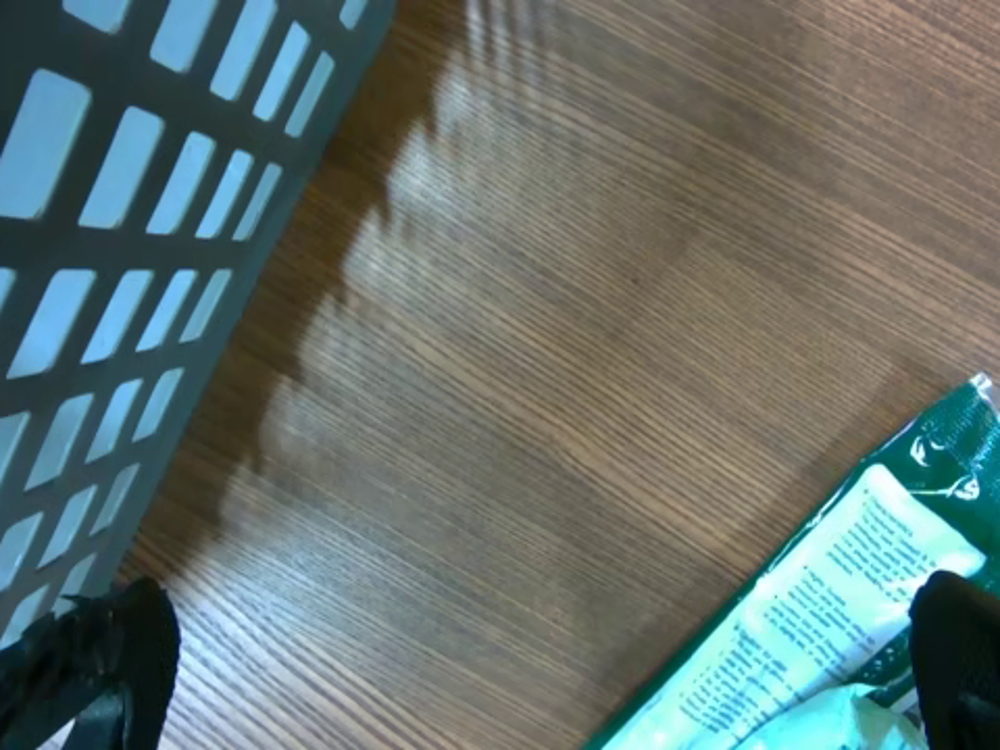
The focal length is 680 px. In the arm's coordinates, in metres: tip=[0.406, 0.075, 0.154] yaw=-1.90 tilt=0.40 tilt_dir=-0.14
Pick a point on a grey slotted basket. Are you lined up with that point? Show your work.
Grey slotted basket: at (115, 123)
Going straight down, the gripper lands at: (593, 436)
Offset right in the image: about -0.096 m
Offset up in the image: about 0.083 m
Image right, in the arm's axes = (cos(yaw), sin(yaw)) = (cos(-1.90), sin(-1.90)) = (-0.323, -0.946)
Image up, in the arm's axes = (-sin(yaw), cos(yaw)) = (0.946, -0.323)
Move = offset right * image right + offset up * image up = -0.096 * (-0.323, -0.946) + 0.083 * (0.946, -0.323) = (0.110, 0.064) m
Goal = tip + move = (0.406, 0.075) + (0.110, 0.064) = (0.516, 0.139) m
Length of the move = sqrt(0.110^2 + 0.064^2) = 0.127 m
Lined up (within 0.02 m)? 0.127 >= 0.02, so no
